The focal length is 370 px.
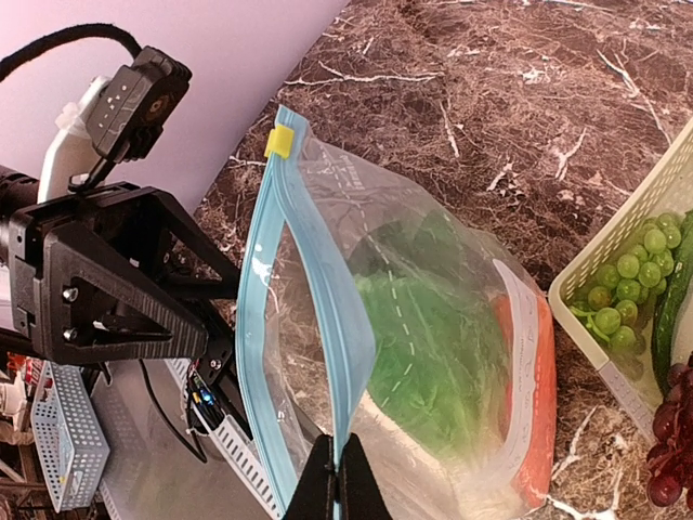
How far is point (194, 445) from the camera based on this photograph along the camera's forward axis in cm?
43.9

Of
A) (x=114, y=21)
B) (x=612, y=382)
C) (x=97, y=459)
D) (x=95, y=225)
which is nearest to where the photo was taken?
(x=95, y=225)

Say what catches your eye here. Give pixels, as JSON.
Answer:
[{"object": "red pepper", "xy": [531, 411]}]

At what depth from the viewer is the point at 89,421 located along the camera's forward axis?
561 mm

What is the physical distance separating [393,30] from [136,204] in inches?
19.13

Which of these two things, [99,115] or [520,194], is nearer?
[99,115]

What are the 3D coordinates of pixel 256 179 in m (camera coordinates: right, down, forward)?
(-0.120, -0.122, 0.538)

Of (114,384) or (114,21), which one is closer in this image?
(114,21)

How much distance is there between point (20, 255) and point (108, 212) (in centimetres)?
5.0

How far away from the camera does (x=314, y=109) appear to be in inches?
20.45

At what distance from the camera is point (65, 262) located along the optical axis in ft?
0.40

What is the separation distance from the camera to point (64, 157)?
0.456 feet

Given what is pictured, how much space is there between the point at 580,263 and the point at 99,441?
2.508ft

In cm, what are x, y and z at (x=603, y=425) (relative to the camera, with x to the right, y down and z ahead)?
(21.6, 13.3, 22.6)

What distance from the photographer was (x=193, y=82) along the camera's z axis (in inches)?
20.48

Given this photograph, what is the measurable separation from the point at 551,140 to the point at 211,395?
504 millimetres

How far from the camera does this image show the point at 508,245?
31.8 centimetres

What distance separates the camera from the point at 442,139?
390mm
